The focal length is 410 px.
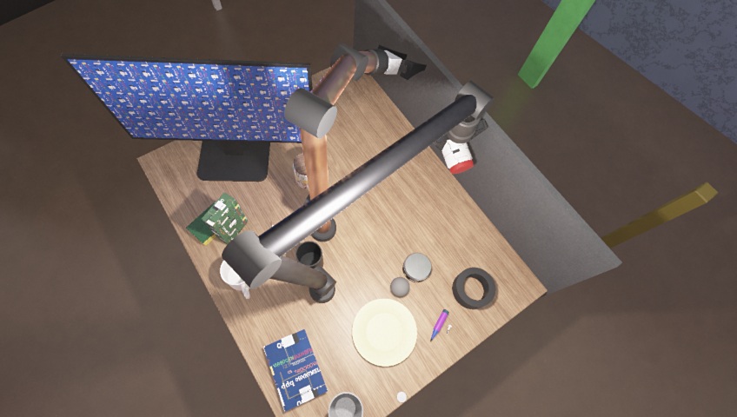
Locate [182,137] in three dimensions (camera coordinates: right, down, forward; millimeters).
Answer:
(-552, -210, 1202)

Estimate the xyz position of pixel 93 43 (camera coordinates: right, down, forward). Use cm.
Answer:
(-155.4, -93.0, 229.1)

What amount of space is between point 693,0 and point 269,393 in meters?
2.657

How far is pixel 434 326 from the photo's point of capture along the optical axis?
1152mm

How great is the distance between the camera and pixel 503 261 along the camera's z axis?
1.254 meters

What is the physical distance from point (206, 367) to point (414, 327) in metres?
1.029

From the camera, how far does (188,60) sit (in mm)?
914

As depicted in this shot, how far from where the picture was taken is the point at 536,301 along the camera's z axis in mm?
1896

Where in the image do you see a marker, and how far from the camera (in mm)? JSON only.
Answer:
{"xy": [440, 323], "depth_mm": 1150}

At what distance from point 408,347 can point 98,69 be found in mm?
1036

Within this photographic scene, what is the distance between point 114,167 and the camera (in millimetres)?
2010

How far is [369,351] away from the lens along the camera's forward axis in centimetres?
111.6

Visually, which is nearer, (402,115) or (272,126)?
(272,126)

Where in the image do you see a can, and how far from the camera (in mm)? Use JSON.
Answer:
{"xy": [417, 267], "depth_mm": 1192}

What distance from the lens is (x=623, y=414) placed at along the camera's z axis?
1733 millimetres

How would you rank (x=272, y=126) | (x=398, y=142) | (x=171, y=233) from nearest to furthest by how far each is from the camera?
(x=398, y=142) < (x=272, y=126) < (x=171, y=233)

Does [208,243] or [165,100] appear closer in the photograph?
[165,100]

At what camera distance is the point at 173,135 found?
3.899 feet

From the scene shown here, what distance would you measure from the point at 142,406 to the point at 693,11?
3187 millimetres

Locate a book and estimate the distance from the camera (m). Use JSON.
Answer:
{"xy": [295, 369], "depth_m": 1.078}
